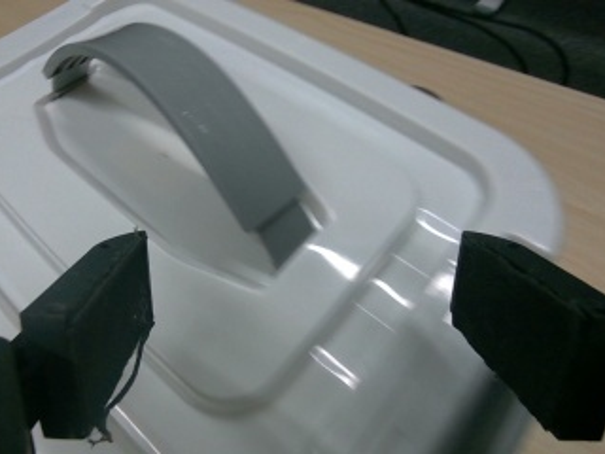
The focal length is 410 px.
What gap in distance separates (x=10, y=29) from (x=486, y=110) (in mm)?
473

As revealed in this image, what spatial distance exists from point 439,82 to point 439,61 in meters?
0.029

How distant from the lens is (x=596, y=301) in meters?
0.069

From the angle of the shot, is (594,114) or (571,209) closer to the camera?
(571,209)

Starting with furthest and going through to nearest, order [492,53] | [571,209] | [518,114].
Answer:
1. [492,53]
2. [518,114]
3. [571,209]

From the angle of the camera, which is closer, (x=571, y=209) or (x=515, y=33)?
(x=571, y=209)

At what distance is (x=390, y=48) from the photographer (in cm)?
39.1

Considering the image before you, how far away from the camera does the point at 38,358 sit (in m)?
0.058

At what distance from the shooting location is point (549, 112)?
1.145ft

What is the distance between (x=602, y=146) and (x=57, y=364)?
1.270 ft

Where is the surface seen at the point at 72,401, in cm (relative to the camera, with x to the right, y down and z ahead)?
(-3.5, 2.7, 6.0)

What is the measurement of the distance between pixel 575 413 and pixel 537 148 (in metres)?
0.304

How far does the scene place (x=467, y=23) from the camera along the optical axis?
1.481 meters

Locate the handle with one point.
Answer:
(195, 133)

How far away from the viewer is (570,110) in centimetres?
35.1

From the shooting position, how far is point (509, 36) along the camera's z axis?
1444 millimetres

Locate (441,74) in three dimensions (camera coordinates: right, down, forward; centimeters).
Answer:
(12.1, -13.4, 37.3)

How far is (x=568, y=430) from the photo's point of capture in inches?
2.81
